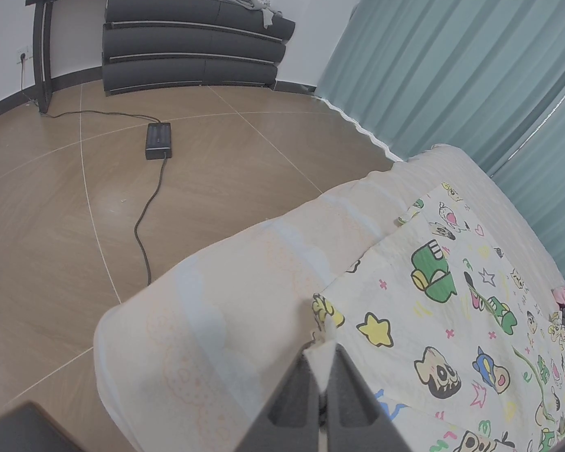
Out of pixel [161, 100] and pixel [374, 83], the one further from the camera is pixel [374, 83].
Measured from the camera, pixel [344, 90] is 163 cm away.
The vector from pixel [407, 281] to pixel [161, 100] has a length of 138 cm.
